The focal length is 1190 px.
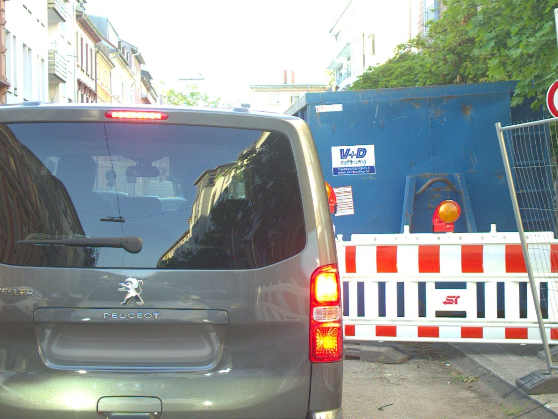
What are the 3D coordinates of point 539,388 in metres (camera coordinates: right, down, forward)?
(1.91, 1.31, 8.78)

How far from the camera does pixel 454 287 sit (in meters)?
12.5

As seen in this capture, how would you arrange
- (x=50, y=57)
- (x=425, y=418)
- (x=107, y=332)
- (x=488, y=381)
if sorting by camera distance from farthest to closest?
(x=50, y=57) > (x=488, y=381) > (x=425, y=418) > (x=107, y=332)

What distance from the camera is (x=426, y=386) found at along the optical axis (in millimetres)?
9791

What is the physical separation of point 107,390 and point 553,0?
7.57 metres

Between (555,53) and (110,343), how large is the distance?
29.7ft

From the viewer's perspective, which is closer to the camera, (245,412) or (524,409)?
(245,412)

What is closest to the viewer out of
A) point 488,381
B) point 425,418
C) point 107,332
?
point 107,332

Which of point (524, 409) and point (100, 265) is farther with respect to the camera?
point (524, 409)

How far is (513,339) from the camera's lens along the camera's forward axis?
10.6 m

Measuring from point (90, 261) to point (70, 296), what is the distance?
16cm

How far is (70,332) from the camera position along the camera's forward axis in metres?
4.75

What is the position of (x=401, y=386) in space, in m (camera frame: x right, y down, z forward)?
(1.01, 1.44, 9.85)

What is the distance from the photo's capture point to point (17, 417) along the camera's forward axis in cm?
474

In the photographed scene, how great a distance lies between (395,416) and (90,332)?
4.07 metres

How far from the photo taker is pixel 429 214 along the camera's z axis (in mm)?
12345

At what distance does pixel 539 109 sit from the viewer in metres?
12.5

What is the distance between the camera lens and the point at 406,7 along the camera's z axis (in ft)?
212

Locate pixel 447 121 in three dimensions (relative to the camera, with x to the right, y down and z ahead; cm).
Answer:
(175, -90, 1240)

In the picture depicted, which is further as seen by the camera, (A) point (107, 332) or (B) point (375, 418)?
(B) point (375, 418)

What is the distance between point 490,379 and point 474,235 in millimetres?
2575

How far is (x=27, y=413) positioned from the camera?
15.6ft

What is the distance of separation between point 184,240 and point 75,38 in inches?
2082
